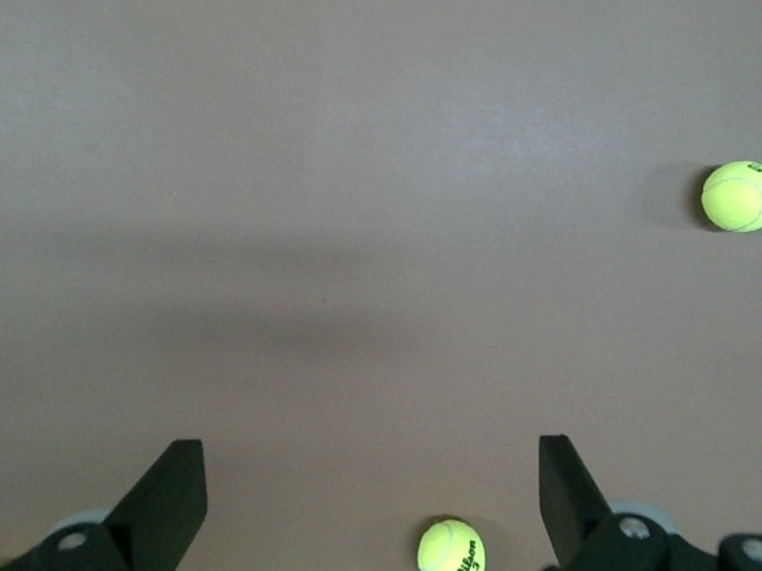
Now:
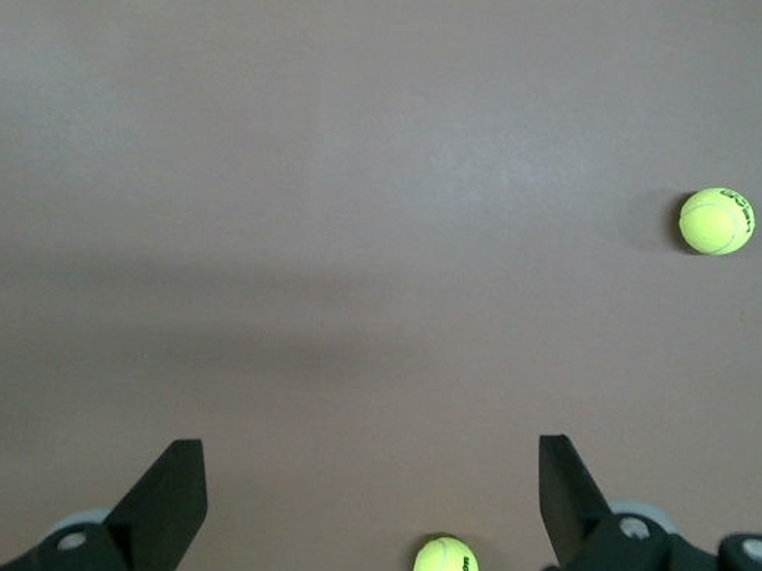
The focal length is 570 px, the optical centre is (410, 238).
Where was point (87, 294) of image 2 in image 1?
[79, 268]
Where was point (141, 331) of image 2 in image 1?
[136, 307]
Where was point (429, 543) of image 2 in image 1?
[434, 526]
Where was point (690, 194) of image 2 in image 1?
[715, 167]
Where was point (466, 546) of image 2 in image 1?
[472, 529]
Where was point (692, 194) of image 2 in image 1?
[716, 167]
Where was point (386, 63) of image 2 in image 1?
[393, 25]
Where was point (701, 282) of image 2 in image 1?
[722, 261]
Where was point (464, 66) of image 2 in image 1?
[477, 29]
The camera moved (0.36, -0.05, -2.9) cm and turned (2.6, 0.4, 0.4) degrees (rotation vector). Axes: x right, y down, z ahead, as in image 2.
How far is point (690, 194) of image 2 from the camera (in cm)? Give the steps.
Match in image 1: (715, 167)
Lens distortion: small
Without the rotation = (715, 167) rotated by (-2.6, -0.4, -0.4) degrees = (708, 191)
Disparity in x = 708 − 690 = 18 px
Pixels from centre = 708 − 410 = 298 px
Depth = (focal length × move right − pixels from centre × move ahead) / disparity = (570 × 0.36 − 298 × (-2.9)) / 18 = (205.2 − (-864.2)) / 18 = 1069.4 / 18 = 59.4 cm
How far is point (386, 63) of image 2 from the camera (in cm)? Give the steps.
Match in image 1: (393, 25)
Lens distortion: small
Without the rotation = (393, 25) rotated by (-2.6, -0.4, -0.4) degrees = (388, 54)
Disparity in y = 54 − 63 = -9 px, too small to triangulate
Depth by eye ≈ 57.6 cm
